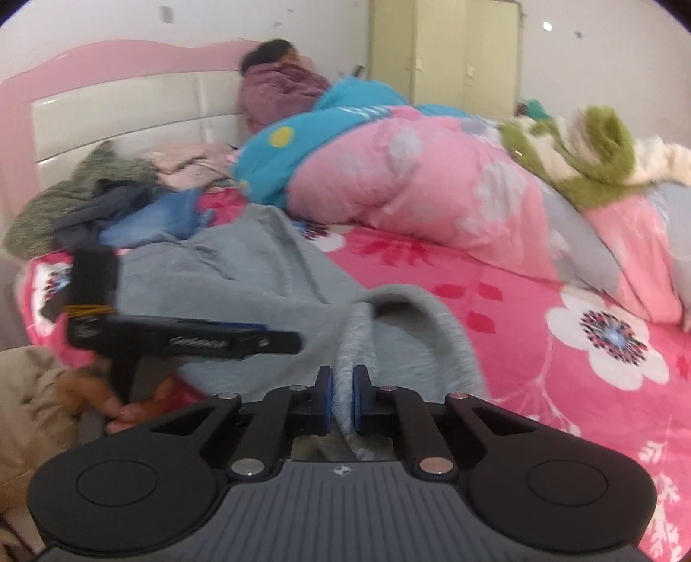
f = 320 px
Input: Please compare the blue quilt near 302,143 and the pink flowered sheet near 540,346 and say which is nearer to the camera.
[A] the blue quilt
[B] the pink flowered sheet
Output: B
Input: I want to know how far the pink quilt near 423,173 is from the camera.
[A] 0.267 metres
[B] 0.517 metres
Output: B
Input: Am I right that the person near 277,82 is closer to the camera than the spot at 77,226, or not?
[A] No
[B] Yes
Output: A
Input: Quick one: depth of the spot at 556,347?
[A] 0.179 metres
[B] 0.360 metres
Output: B
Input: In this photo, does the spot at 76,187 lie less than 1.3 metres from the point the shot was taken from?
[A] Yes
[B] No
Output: A
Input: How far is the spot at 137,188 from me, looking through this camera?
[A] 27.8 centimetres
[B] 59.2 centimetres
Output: B
